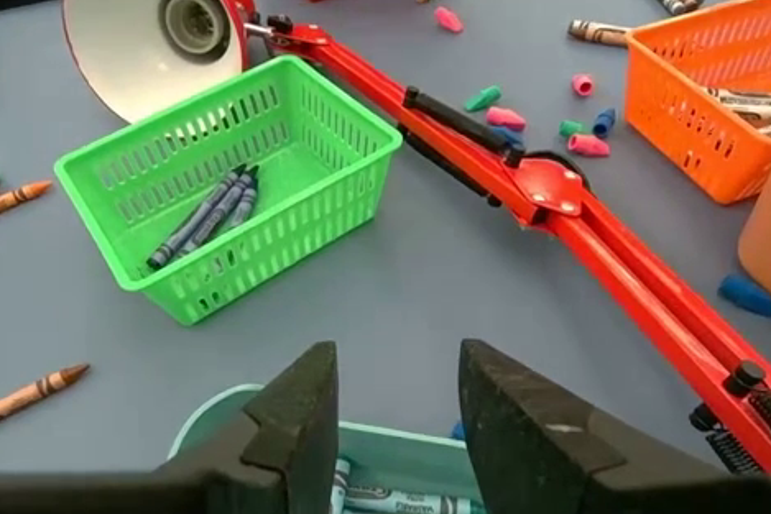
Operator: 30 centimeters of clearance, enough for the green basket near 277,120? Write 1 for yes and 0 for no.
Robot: 1
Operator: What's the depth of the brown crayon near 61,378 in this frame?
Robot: 25.9 centimeters.
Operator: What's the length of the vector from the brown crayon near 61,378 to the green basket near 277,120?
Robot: 19.5 centimeters.
